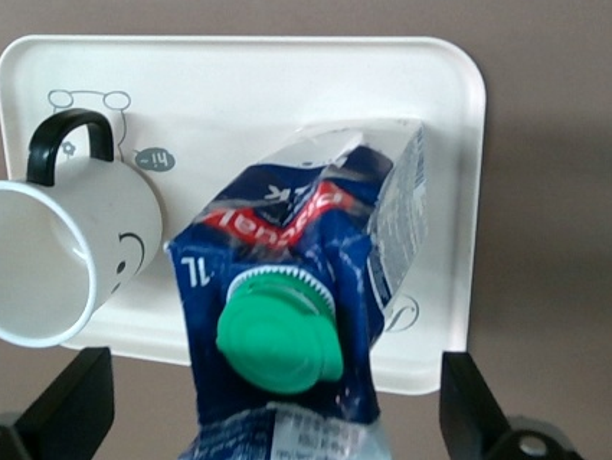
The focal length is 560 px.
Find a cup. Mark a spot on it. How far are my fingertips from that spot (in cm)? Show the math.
Where the fingertips would meet: pixel (282, 365), depth ≈ 16.4 cm
Cup: pixel (38, 250), depth ≈ 35.2 cm
Ahead = object depth - fingertip depth = 35.2 - 16.4 = 18.8 cm
Right of the fingertips ≈ -16.8 cm
Down from the fingertips ≈ -0.4 cm
Straight-line distance = √(ahead² + right² + down²) = √(18.8² + (-16.8)² + (-0.4)²) = 25.2 cm
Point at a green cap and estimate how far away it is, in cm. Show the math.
Location: (275, 329)
Edge pixels: (265, 267), (286, 394)
Apparent size = √((286 - 265)² + (394 - 267)²) = 129 px
Actual size ≈ 3.3 cm
Distance from the camera = focal length × actual size / apparent size = 560 × 3.3 / 129 = 14.3 cm
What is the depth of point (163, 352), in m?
0.389
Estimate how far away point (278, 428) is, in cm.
15.2
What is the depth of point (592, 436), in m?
0.343
